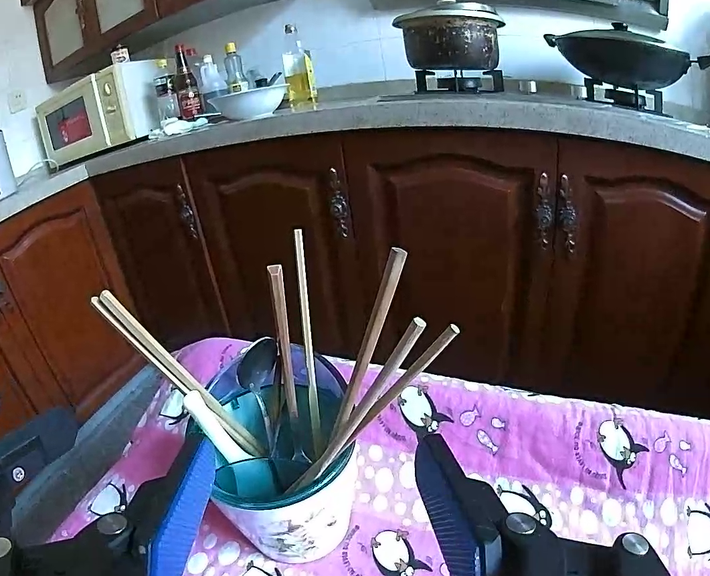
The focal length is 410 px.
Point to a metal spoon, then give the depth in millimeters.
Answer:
(256, 362), 288 millimeters

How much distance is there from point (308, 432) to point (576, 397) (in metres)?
0.77

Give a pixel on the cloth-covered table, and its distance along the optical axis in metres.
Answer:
(639,466), 0.277 metres

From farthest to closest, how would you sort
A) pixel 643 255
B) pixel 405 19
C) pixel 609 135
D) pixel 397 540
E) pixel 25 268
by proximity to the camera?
pixel 25 268, pixel 405 19, pixel 643 255, pixel 609 135, pixel 397 540

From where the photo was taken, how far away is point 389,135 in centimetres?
71.8

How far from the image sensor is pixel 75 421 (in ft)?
0.43

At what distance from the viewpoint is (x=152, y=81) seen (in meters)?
1.16

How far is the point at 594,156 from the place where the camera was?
0.60m

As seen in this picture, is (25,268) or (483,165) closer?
(483,165)

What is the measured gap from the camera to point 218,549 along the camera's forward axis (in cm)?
28.3

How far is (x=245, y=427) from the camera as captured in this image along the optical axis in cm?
29.8

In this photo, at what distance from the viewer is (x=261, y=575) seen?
0.26m

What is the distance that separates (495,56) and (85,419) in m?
1.50

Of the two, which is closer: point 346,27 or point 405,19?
point 405,19

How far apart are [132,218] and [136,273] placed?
0.20 m

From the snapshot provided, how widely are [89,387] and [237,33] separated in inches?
51.37

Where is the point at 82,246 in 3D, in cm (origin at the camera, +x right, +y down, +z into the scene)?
(-78.4, -14.4, 101.4)

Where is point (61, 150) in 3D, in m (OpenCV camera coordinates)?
(-1.061, -0.557, 1.197)

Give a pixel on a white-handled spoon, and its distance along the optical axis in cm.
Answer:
(211,422), 26.6 cm

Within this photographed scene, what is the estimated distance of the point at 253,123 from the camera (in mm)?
775
